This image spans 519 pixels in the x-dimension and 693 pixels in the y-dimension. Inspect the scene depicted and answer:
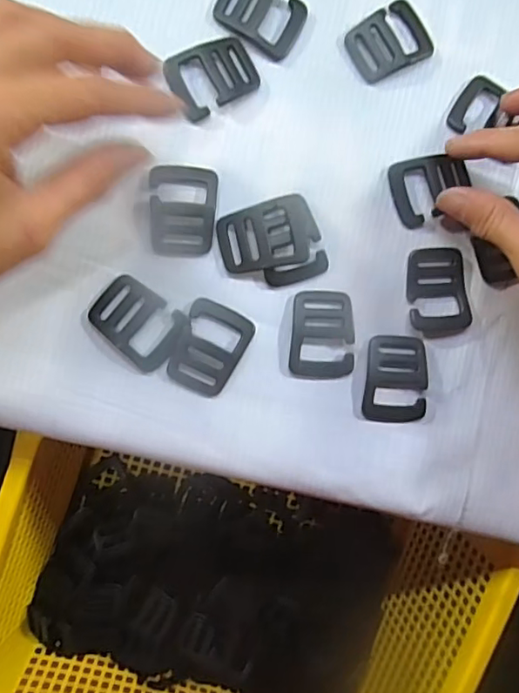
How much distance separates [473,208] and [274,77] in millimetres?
119

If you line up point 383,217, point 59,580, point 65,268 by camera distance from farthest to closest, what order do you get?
1. point 59,580
2. point 383,217
3. point 65,268

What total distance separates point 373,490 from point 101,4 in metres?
0.276

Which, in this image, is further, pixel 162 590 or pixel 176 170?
pixel 162 590

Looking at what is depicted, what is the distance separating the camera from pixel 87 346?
0.264 m

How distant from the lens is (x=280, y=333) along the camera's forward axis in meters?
0.279

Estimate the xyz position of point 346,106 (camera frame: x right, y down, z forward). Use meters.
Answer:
(0.045, -0.125, 0.285)

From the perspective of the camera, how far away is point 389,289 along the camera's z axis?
0.941 feet

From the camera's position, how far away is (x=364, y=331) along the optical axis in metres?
0.285

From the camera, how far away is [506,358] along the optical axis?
296 mm

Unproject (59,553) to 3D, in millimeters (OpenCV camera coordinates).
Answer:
(-145, 150, 404)

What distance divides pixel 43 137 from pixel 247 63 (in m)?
0.131

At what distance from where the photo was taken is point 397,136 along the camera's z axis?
11.31 inches

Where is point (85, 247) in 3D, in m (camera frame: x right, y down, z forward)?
(-0.083, -0.047, 0.262)

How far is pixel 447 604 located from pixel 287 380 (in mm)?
217

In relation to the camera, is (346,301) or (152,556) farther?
(152,556)

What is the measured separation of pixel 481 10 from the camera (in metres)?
0.296

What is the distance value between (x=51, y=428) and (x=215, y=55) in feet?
0.652

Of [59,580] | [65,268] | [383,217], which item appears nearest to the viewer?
[65,268]

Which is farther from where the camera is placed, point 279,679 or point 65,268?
point 279,679

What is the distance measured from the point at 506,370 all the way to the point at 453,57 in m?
0.168

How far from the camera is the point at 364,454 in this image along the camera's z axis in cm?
28.5

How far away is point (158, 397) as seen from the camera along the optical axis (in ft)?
0.885
